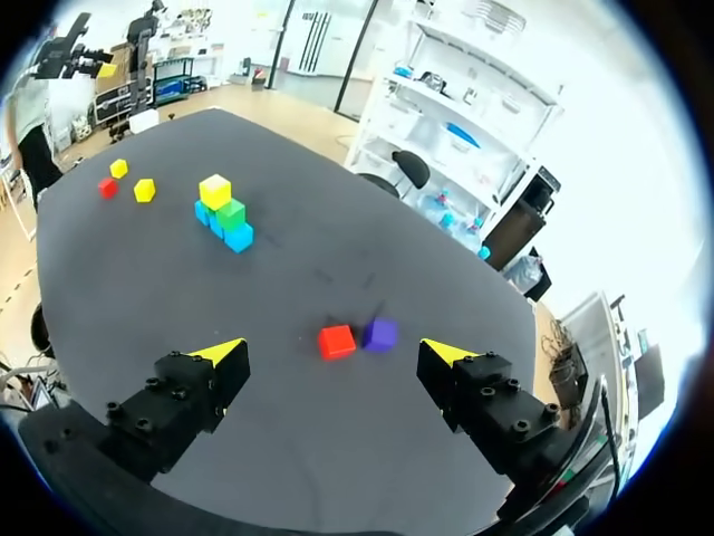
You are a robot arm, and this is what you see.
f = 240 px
The z-distance from the camera to the purple cube at (380, 334) is 26.2 centimetres.
The red cube at (337, 340) sits 24.2 centimetres from the camera.
Between the spot at (224, 284) and the spot at (285, 200), the one that comes first in depth is the spot at (224, 284).
How much farther the spot at (235, 80) is than the spot at (142, 204) from the camera: 290.5 centimetres.
In this image, the depth of the spot at (473, 202) is roughly 156.3 centimetres.
The estimated distance from the red cube at (337, 340) to the purple cube at (380, 334) is 5.4 centimetres.
Taking depth into account, the spot at (473, 202) and the spot at (224, 284) are 179.6 centimetres apart.
The estimated depth of the spot at (500, 223) from the camera is 142.5 centimetres.
